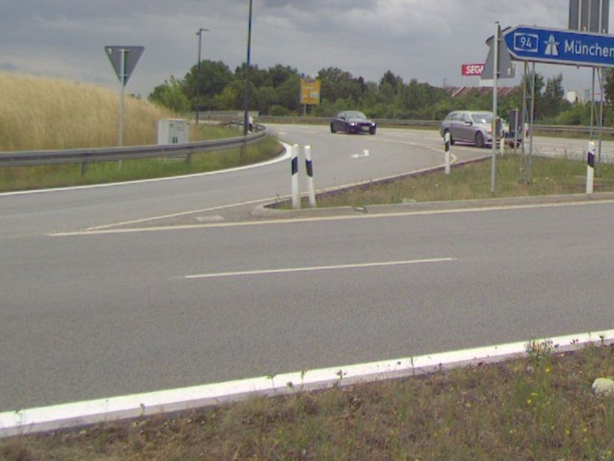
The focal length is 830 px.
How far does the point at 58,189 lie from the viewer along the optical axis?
16.8 m

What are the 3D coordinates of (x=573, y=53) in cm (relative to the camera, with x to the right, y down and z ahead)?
(628, -397, 1862)

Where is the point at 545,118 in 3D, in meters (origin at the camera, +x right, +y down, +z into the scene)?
(15.86, -7.05, 53.25)

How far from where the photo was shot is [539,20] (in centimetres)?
1824

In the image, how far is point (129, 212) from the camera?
1289cm

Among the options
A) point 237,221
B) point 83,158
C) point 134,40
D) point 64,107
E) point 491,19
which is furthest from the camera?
point 64,107

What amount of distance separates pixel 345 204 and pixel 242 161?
436 inches

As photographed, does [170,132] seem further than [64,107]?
No

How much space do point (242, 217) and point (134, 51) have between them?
466 inches

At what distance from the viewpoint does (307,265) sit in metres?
8.45

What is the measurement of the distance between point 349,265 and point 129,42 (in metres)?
15.7

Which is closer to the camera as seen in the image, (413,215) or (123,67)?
(413,215)

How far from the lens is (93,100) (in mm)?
30605

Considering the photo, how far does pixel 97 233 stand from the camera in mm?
11041

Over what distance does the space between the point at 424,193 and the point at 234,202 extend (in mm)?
3792

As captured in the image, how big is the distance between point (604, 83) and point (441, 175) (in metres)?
40.8

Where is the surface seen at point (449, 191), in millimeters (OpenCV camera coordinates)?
(2808, -705, 16117)

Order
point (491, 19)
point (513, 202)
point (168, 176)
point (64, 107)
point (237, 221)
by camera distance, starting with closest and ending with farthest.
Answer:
1. point (237, 221)
2. point (513, 202)
3. point (491, 19)
4. point (168, 176)
5. point (64, 107)

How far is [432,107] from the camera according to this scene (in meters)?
76.7

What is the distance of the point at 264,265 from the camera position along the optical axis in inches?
335

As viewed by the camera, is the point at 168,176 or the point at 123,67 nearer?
the point at 168,176

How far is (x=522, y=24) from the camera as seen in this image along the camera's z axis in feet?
59.5

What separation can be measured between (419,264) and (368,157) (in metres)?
16.3
